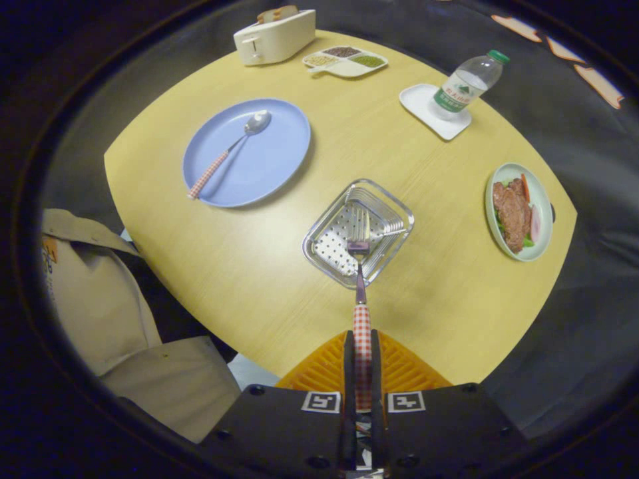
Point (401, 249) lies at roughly 0.302 metres from the camera.
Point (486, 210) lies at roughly 0.286 metres from the camera.
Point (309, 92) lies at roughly 0.325 metres from the camera.
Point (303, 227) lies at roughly 0.308 metres from the camera.
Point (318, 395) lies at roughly 0.064 metres from the camera.
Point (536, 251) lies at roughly 0.263 metres from the camera.
